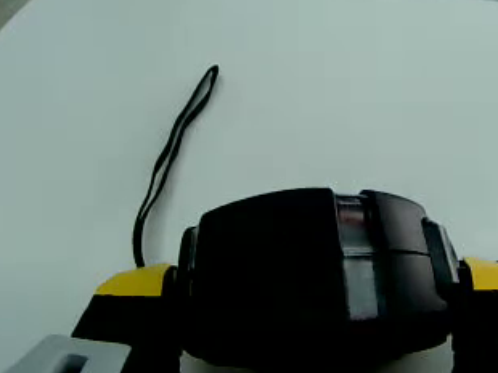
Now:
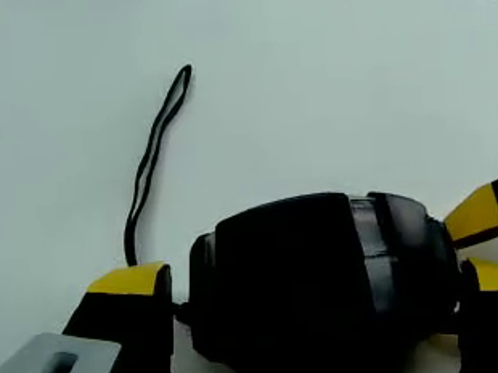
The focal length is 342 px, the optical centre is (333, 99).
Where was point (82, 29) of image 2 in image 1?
[117, 28]
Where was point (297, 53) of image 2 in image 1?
[328, 58]
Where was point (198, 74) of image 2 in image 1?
[225, 75]
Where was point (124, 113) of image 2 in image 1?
[150, 109]
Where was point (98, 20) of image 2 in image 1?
[134, 20]
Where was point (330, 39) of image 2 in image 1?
[362, 44]
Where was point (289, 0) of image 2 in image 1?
[324, 5]
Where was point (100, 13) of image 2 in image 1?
[136, 14]
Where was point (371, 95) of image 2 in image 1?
[400, 102]
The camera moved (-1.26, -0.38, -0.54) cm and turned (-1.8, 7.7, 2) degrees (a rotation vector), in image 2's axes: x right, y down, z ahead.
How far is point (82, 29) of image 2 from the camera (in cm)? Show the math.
Match in image 1: (117, 28)
Lens distortion: too large to triangulate
Estimated depth ≈ 24.5 cm
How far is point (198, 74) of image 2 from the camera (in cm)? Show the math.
Match in image 1: (225, 75)
Lens distortion: too large to triangulate
Estimated depth ≈ 22.6 cm
